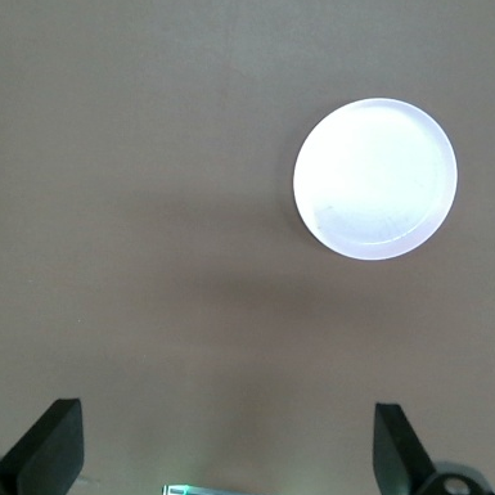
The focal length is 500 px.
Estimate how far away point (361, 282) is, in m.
0.617
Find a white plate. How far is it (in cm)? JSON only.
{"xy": [374, 172], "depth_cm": 58.1}
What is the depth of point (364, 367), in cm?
64.4
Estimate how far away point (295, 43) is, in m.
0.551
